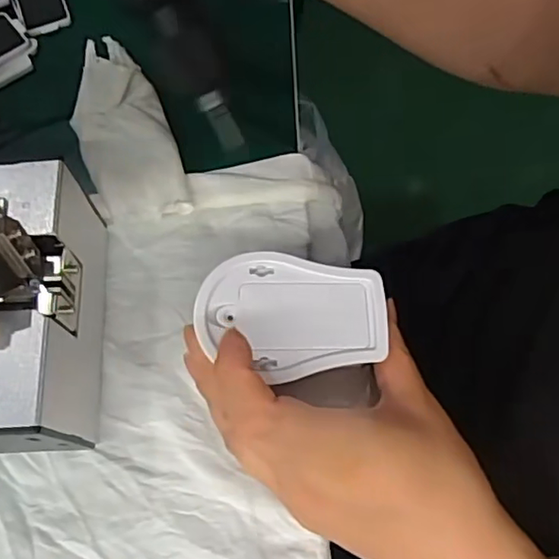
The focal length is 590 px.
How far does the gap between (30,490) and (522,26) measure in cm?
35.6

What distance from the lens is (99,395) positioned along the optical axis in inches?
12.28

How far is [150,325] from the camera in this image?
0.327m

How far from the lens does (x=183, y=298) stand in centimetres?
33.2

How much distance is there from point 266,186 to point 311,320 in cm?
10.2

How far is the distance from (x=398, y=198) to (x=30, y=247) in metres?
0.951

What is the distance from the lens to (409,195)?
1131mm

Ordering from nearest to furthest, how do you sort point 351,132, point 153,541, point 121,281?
point 153,541 < point 121,281 < point 351,132

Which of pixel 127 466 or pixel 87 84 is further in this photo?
pixel 87 84

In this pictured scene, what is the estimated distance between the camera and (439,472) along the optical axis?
0.800 feet

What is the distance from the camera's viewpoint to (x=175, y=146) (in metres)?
0.347

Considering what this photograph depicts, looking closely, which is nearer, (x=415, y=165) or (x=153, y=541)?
(x=153, y=541)

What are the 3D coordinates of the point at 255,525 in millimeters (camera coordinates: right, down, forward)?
(-12, 121, 288)

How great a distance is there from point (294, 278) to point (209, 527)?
13.0cm

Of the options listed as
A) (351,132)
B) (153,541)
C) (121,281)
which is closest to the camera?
(153,541)

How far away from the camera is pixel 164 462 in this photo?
30.1 centimetres

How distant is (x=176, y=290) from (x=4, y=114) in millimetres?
168

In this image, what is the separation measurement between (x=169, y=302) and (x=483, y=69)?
0.226 meters

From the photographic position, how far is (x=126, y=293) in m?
0.334

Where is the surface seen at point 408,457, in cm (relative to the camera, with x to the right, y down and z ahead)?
(5.2, 7.3, 24.2)

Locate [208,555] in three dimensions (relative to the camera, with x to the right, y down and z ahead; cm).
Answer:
(-3.5, 13.4, 28.5)

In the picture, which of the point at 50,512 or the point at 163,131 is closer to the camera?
the point at 50,512

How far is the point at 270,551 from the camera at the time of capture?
28.4 cm
